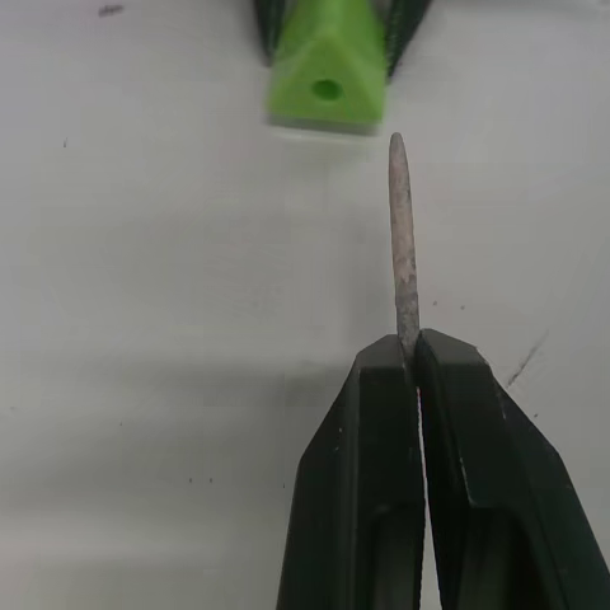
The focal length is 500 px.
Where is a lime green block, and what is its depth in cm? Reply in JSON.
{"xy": [331, 57], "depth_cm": 12.1}
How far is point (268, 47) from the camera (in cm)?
14.0
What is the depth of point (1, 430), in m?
0.113
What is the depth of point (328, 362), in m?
0.124
